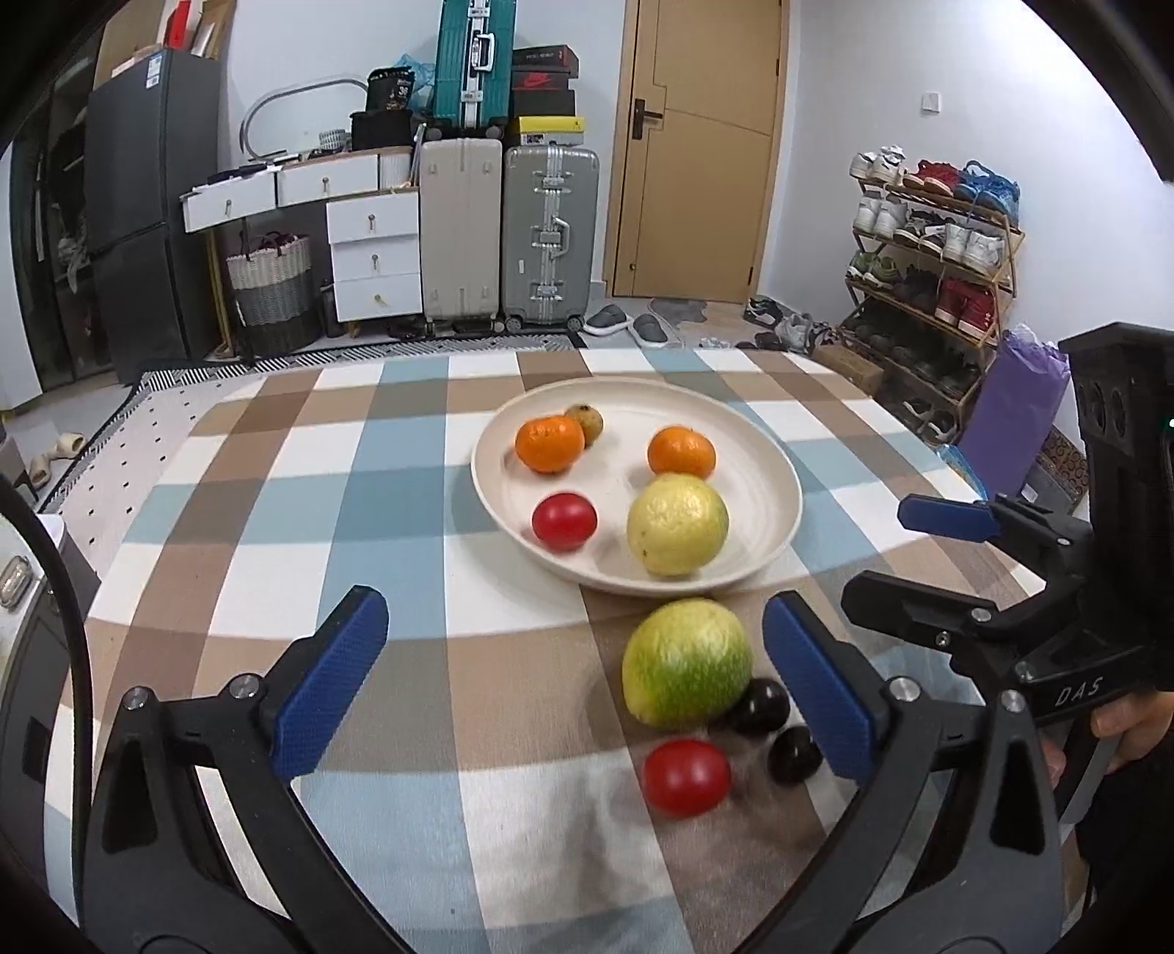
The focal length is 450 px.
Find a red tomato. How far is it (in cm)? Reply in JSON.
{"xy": [563, 519], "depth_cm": 24.0}
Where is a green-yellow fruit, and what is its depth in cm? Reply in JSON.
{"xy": [685, 663], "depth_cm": 15.4}
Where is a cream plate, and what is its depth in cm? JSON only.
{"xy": [770, 456], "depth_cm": 29.8}
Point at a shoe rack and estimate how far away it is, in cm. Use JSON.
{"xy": [931, 243], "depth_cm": 108.9}
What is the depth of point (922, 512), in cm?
17.6
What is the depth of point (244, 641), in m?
0.18
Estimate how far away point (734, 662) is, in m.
0.15
